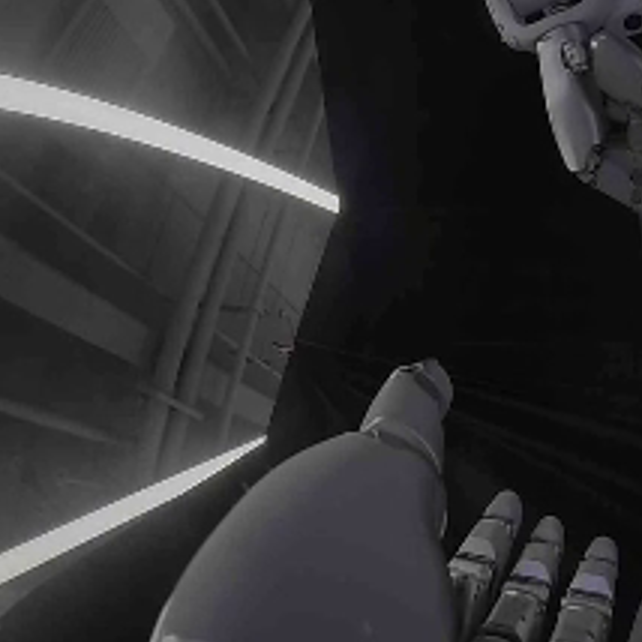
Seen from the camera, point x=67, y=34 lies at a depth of 197 cm.
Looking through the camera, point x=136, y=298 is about 227 cm away.
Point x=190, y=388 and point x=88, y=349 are 60 cm apart.
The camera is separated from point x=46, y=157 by 183 cm.
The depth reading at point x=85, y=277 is 204 cm.
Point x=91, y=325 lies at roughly 207 cm from the camera.
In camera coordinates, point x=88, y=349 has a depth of 209 cm.
